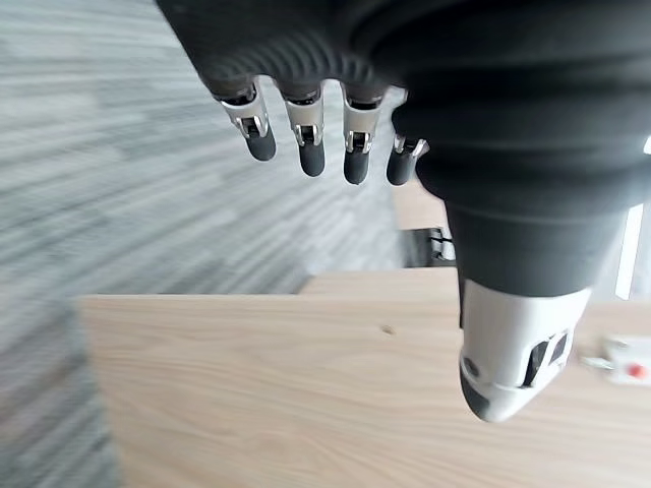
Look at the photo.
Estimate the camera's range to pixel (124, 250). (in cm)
The estimated depth of pixel (124, 250) from the camera is 69.0 cm.
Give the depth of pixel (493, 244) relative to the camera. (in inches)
Pixel (493, 244) lies at roughly 2.5 in from the camera.
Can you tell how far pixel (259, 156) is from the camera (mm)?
The range from the camera to pixel (259, 156) is 189 mm.
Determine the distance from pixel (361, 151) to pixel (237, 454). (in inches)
The vector from pixel (361, 151) to pixel (237, 454) has a length of 16.3 in.
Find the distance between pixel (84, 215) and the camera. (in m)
Looking through the camera, pixel (84, 215) is about 0.625 m away.
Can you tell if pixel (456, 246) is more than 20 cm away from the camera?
nope
